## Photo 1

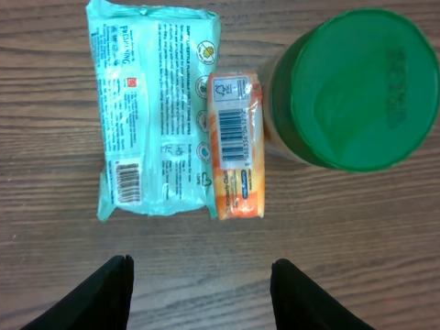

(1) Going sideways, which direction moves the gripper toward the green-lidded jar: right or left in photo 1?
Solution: Right.
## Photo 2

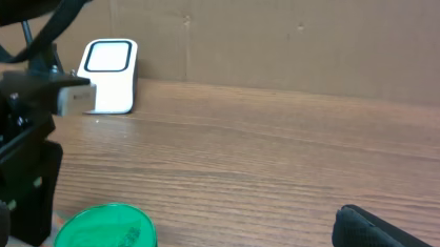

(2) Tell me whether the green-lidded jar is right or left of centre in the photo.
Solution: Left.
